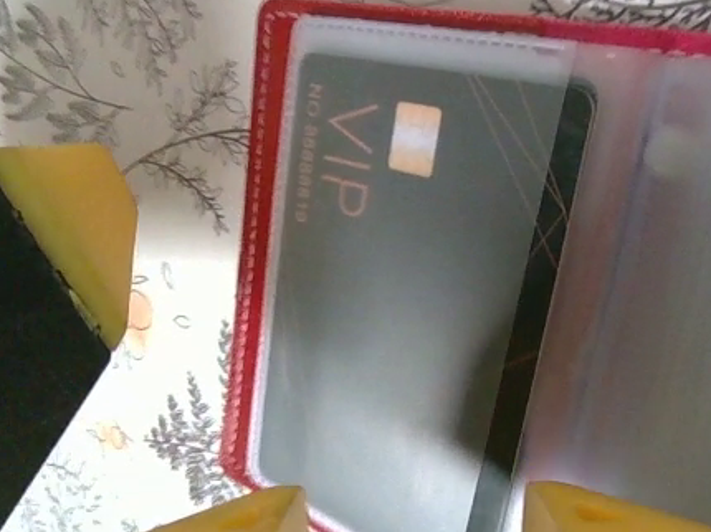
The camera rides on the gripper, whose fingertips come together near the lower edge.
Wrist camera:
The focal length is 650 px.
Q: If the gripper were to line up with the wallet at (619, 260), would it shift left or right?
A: Right!
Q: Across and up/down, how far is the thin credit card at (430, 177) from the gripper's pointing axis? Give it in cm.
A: The gripper should go 0.3 cm right and 4.1 cm up.
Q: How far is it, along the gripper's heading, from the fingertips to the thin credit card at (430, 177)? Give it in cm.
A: Still 3.0 cm.
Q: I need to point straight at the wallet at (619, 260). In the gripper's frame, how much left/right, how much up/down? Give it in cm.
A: To line the gripper up with the wallet at (619, 260) in its own frame, it should move 2.9 cm right and 3.3 cm up.
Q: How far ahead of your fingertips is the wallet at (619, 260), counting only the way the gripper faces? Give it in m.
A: Around 0.015 m forward.
